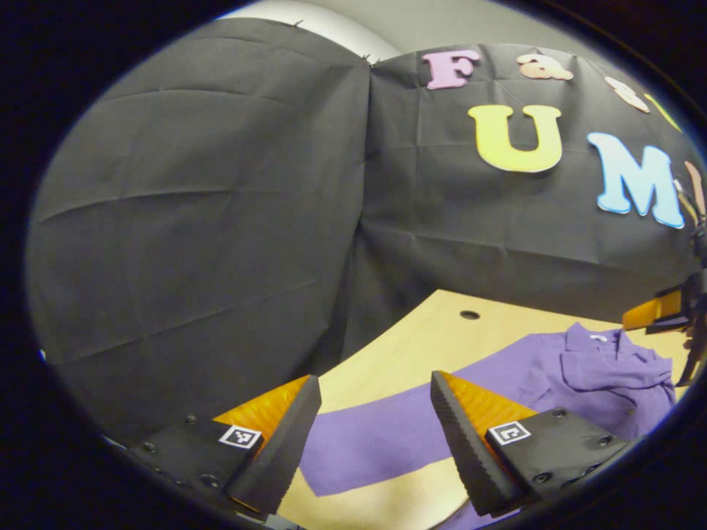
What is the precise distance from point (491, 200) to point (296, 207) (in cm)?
73.6

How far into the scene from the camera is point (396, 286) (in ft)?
3.370

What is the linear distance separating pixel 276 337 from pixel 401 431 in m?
0.715

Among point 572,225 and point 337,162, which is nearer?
point 572,225

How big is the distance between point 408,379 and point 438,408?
250 mm

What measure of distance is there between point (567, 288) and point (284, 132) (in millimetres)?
1234

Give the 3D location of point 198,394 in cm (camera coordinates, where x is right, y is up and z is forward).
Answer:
(-53.4, -47.9, 54.4)

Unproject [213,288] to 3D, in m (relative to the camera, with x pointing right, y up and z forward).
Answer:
(-0.450, -0.083, 0.659)

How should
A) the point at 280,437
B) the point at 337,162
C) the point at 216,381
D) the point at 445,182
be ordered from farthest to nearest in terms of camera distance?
the point at 337,162, the point at 445,182, the point at 216,381, the point at 280,437

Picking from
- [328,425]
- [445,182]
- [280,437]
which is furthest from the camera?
[445,182]

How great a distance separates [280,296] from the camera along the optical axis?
861 mm

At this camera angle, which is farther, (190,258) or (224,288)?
(224,288)

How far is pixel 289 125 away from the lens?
2.651 feet

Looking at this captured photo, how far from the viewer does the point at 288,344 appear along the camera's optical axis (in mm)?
879

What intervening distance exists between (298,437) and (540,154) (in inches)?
38.45

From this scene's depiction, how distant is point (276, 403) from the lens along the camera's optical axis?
102 millimetres

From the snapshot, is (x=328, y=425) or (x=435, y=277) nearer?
(x=328, y=425)

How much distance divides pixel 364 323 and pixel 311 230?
0.612m

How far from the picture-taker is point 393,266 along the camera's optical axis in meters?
1.027

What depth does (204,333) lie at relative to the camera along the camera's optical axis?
0.612 metres

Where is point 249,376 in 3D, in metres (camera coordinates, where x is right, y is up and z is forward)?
(-0.397, -0.463, 0.723)

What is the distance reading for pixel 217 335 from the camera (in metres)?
0.650

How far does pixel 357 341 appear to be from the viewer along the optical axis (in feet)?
4.122
